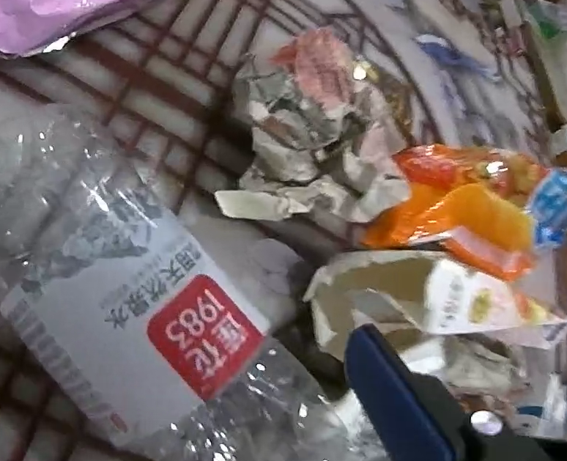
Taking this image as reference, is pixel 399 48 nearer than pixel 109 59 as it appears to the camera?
No

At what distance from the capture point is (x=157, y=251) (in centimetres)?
10.4

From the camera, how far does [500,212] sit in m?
0.221

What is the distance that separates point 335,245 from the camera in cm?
22.8

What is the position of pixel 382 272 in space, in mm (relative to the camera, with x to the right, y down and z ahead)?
(38, 16, 168)

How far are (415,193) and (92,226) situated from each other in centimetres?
18.3

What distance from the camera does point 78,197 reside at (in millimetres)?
100

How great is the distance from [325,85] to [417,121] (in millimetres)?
175

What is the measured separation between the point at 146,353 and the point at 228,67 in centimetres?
17.2

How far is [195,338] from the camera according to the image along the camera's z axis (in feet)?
0.340

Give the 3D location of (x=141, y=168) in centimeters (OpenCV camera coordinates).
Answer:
(-5.8, -2.5, 17.7)

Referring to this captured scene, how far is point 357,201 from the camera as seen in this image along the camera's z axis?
174 millimetres

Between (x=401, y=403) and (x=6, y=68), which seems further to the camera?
(x=6, y=68)

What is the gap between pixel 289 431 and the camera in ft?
0.397

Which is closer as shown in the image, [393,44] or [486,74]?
[393,44]

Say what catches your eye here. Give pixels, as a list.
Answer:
- clear plastic bottle (139, 322)

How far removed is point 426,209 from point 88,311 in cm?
18.3

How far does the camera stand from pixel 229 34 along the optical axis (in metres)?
0.237
